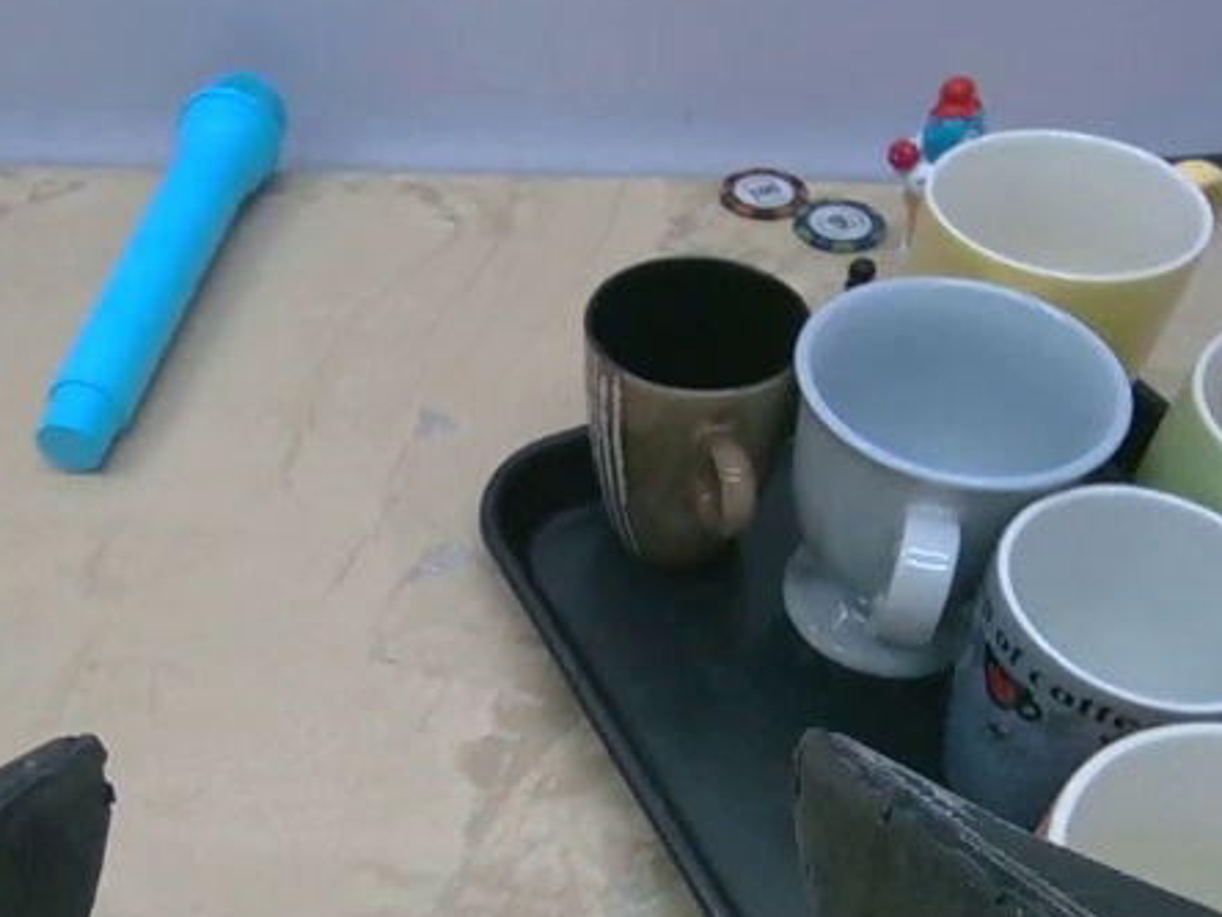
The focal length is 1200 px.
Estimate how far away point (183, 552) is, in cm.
42.3
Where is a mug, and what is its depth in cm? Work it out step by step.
Pixel: (961, 386)
Opposite edges: (788, 610), (1029, 299)
Apparent size = √((1029 - 788)² + (610 - 299)²) = 393 px
Real size ≈ 11.4 cm
Distance from the camera = focal length × real size / apparent size = 1200 × 11.4 / 393 = 34.8 cm
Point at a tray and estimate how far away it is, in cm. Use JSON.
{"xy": [703, 684], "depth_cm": 37.3}
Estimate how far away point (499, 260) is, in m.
0.523
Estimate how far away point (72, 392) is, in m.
0.439
